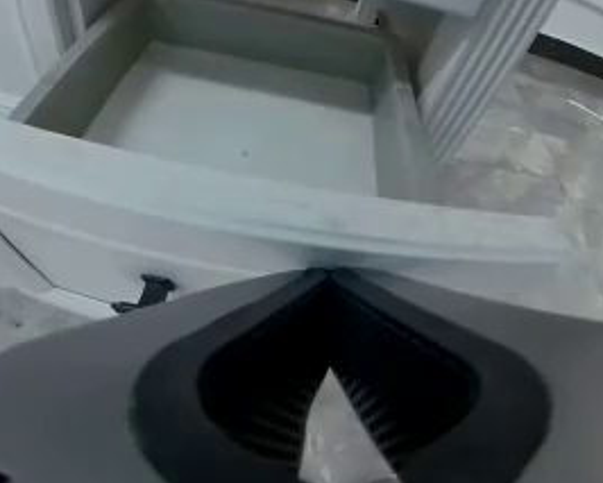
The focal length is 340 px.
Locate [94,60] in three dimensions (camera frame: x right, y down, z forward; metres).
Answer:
(-0.165, -0.126, 0.217)

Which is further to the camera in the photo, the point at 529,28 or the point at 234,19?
the point at 234,19

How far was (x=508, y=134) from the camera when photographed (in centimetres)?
82.0

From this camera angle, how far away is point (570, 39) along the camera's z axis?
1.030 meters

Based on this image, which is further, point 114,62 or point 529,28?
point 114,62

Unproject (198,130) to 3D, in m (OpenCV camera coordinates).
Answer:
(-0.086, -0.086, 0.265)

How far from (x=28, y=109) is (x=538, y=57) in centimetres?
160.7

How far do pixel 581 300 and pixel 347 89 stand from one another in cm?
69.3

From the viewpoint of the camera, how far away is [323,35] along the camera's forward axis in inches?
10.66

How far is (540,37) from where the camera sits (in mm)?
1039

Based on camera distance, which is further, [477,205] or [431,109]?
[477,205]

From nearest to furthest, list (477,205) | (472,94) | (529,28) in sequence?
(529,28), (472,94), (477,205)

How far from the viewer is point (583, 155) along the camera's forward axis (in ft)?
2.761

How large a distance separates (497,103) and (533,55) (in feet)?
1.764

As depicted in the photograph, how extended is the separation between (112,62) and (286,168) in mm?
174

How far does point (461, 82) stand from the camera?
21.7 centimetres

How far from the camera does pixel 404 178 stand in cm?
21.9

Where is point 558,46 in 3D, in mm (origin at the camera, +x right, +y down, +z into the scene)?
(1114, -737, 1060)

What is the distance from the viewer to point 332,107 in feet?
0.967

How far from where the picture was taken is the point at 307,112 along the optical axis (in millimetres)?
289

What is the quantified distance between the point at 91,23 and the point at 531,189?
0.912 m

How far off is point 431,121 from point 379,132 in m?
0.045

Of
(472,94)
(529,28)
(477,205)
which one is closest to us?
(529,28)
